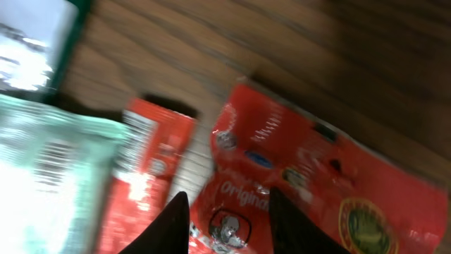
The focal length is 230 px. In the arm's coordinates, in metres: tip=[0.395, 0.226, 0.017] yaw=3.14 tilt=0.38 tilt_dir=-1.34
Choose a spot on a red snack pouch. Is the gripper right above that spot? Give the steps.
Red snack pouch: pixel (162, 127)
Going straight down, the gripper lands at: (224, 204)
Gap right in the image ~ -0.031 m
Gap up in the image ~ 0.033 m
Image right, in the arm's axes = (cos(yaw), sin(yaw)) = (cos(3.14), sin(3.14)) = (-1.000, 0.002)
Image up, in the arm's axes = (-sin(yaw), cos(yaw)) = (-0.002, -1.000)
Move = gap right * image right + gap up * image up = -0.031 * (-1.000, 0.002) + 0.033 * (-0.002, -1.000) = (0.031, -0.033) m
Goal = tip + move = (0.395, 0.226) + (0.031, -0.033) = (0.426, 0.193) m
Distance to move = sqrt(0.031**2 + (-0.033)**2) = 0.045 m
Lined up (within 0.02 m)? 0.045 >= 0.02, so no
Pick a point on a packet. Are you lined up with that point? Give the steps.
Packet: pixel (60, 144)
Going straight down, the gripper lands at: (224, 204)
Gap right in the image ~ -0.079 m
Gap up in the image ~ 0.025 m
Image right, in the arm's axes = (cos(yaw), sin(yaw)) = (cos(3.14), sin(3.14)) = (-1.000, 0.002)
Image up, in the arm's axes = (-sin(yaw), cos(yaw)) = (-0.002, -1.000)
Move = gap right * image right + gap up * image up = -0.079 * (-1.000, 0.002) + 0.025 * (-0.002, -1.000) = (0.079, -0.025) m
Goal = tip + move = (0.395, 0.226) + (0.079, -0.025) = (0.474, 0.201) m
Distance to move = sqrt(0.079**2 + (-0.025)**2) = 0.083 m
Lined up (within 0.02 m)? 0.083 >= 0.02, so no
